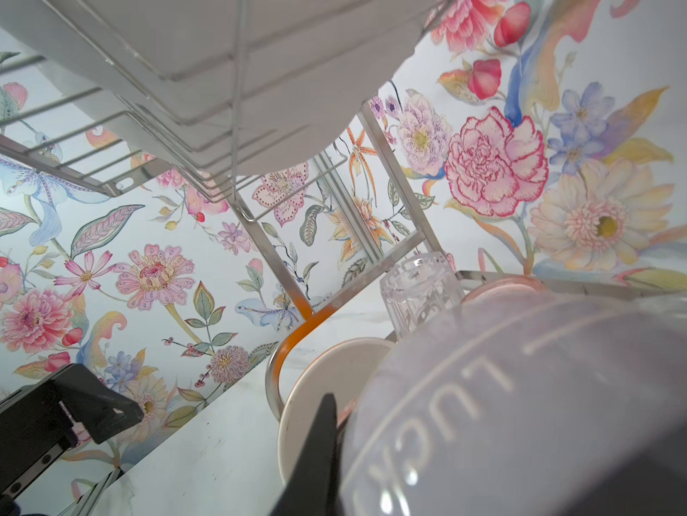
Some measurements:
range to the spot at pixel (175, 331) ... 687 millimeters
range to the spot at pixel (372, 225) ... 755 millimeters
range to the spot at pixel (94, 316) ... 638 millimeters
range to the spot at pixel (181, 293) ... 688 millimeters
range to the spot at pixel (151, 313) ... 671 millimeters
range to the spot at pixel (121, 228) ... 642 millimeters
